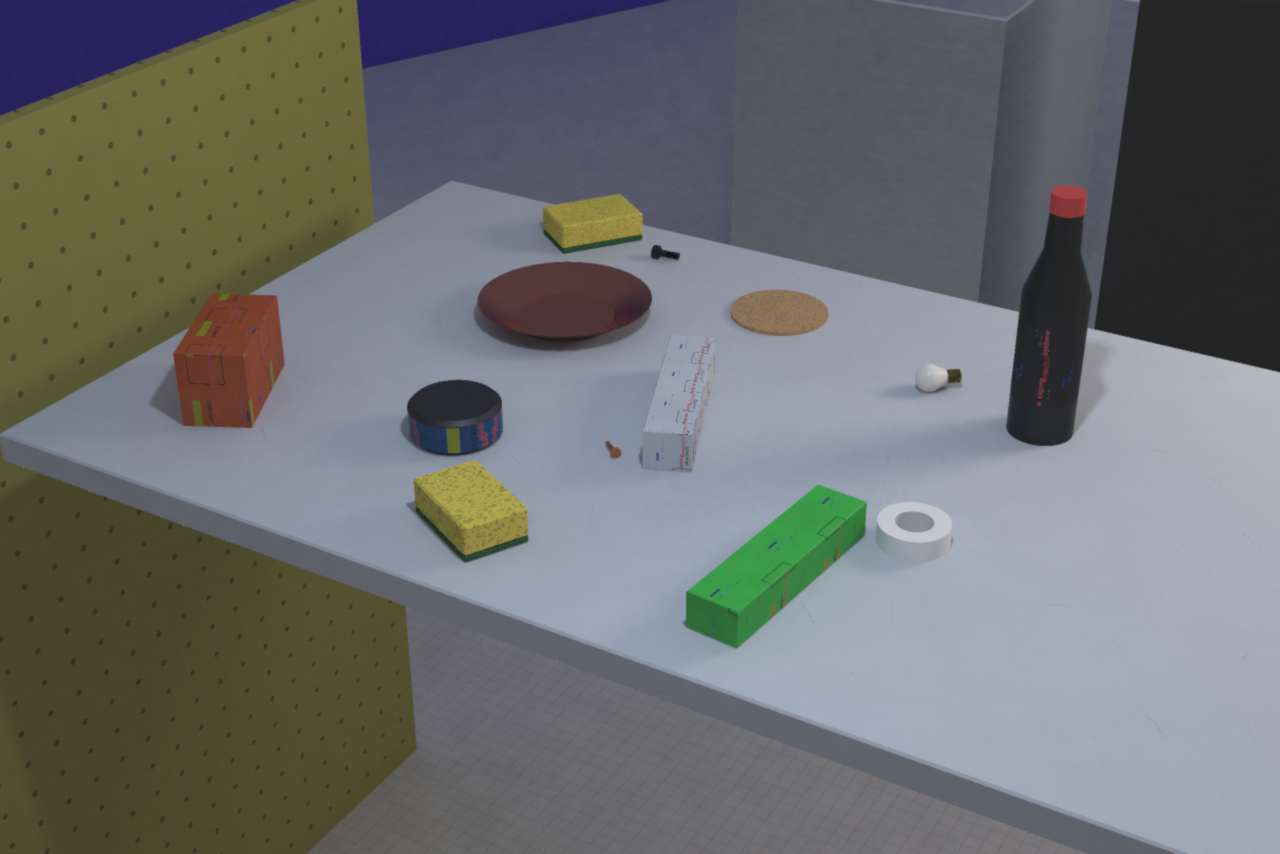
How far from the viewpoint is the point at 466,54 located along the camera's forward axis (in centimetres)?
553.6

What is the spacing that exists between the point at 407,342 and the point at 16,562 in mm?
483

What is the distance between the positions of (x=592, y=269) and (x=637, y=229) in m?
0.126

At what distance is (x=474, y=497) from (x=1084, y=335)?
1.800ft

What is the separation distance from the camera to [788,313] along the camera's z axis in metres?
1.831

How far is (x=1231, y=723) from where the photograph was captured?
4.168 ft

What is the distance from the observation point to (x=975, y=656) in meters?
1.338

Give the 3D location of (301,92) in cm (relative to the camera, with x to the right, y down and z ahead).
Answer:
(-39.1, -38.7, 207.9)

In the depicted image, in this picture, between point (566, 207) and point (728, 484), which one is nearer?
point (728, 484)

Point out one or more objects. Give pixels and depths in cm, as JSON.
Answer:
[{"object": "bolt", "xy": [663, 253], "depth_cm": 194.7}, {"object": "sponge", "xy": [471, 510], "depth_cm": 145.2}]

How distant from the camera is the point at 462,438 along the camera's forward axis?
158.2 cm

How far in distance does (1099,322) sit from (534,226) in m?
1.738

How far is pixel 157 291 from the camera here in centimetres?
195.3

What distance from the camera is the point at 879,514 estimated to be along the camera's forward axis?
4.834ft

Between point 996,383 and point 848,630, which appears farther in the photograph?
point 996,383

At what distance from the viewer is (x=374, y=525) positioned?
4.905 ft

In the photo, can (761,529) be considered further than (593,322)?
No

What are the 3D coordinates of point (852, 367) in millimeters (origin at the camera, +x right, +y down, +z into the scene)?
(205, -58, 1738)
